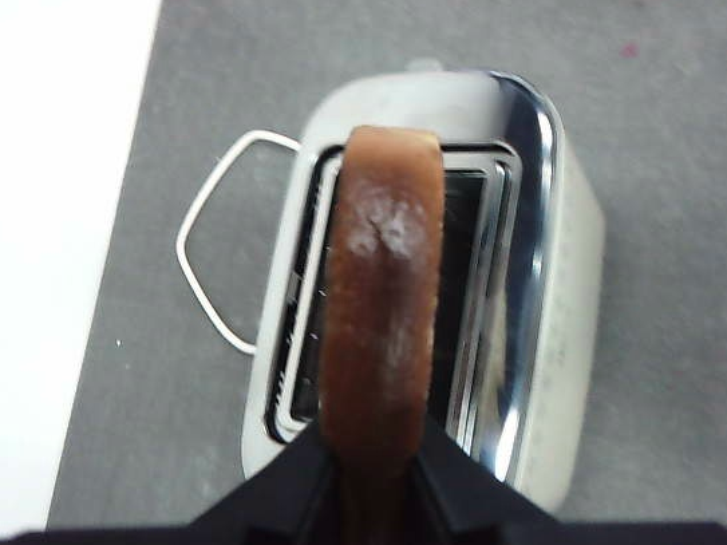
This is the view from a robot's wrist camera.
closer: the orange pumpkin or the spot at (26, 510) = Not in frame.
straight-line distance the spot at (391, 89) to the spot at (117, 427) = 48 centimeters.
